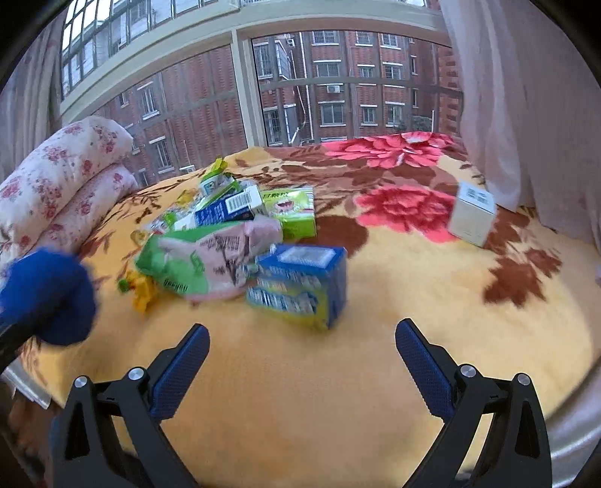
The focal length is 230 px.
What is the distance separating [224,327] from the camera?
18.6cm

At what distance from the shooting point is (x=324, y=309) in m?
0.17

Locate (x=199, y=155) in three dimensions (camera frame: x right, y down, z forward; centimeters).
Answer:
(-37.4, -38.1, 71.3)

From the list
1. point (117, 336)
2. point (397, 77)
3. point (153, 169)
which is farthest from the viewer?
point (153, 169)

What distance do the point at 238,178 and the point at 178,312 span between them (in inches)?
15.06

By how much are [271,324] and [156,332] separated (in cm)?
11.6

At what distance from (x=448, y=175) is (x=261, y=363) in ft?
1.73

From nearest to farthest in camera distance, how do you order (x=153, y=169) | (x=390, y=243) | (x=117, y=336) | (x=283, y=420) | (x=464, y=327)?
1. (x=283, y=420)
2. (x=464, y=327)
3. (x=117, y=336)
4. (x=390, y=243)
5. (x=153, y=169)

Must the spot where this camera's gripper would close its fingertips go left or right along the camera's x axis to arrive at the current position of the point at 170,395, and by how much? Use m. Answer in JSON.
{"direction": "left", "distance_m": 0.051}

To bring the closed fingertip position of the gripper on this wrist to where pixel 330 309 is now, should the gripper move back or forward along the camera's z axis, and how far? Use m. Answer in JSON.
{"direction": "forward", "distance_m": 0.042}

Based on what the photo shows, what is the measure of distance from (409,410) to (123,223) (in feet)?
1.88

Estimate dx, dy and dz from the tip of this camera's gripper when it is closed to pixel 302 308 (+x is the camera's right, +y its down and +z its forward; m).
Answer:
(-0.001, 0.001, 0.048)

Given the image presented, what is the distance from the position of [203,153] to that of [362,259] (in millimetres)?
724

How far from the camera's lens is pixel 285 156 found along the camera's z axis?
58.1 centimetres

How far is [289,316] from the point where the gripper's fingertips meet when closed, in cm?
6.1

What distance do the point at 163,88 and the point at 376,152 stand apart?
29.65 inches

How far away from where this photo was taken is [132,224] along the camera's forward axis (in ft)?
1.29

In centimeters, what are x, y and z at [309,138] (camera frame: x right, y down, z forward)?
(2.1, -39.6, 67.1)

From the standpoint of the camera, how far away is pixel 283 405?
129 mm

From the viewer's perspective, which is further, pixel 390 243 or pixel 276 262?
pixel 390 243

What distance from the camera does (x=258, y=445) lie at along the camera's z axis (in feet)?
0.36

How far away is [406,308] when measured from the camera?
189 mm

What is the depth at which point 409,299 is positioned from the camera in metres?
0.20

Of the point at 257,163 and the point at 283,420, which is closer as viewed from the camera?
the point at 283,420

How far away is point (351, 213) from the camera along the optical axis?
13.40 inches

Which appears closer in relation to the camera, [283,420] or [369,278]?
[283,420]

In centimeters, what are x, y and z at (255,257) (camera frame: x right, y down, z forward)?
(-4.6, -0.4, 22.0)
